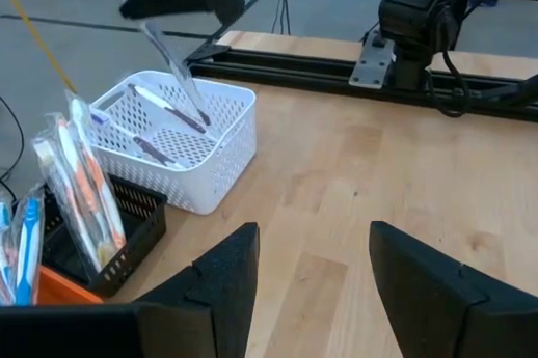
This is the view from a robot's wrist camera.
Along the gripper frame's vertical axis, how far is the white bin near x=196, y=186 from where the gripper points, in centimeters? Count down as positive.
7.3
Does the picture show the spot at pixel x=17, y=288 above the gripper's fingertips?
no
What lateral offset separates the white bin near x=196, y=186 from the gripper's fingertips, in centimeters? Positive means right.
-9.7
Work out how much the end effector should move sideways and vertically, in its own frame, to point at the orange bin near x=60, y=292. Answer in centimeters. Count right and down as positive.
[-20.2, 14.0]
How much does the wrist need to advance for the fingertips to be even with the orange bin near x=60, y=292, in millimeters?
140
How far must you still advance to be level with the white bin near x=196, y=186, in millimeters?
222
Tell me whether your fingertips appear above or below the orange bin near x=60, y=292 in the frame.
above
